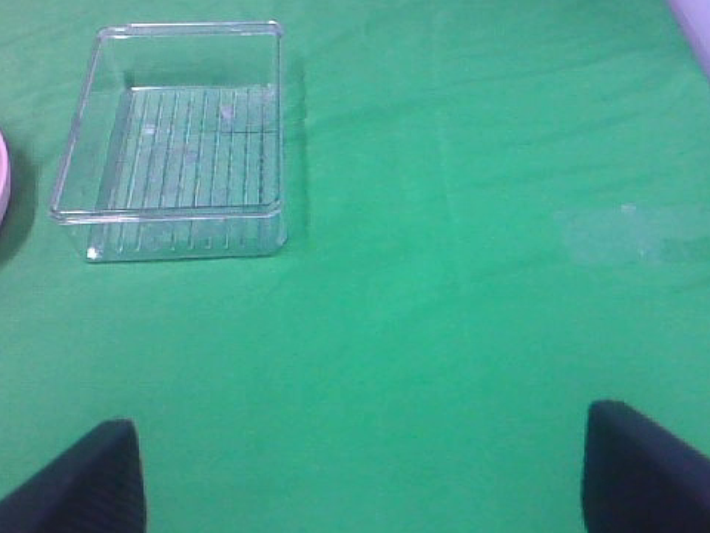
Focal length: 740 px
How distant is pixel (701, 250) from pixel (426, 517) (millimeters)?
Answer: 254
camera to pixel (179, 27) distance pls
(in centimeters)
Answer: 55.9
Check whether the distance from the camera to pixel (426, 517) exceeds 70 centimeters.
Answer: No.
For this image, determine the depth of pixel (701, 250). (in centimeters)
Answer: 47.6
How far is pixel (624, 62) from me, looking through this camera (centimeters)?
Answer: 59.7
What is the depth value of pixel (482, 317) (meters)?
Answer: 0.439
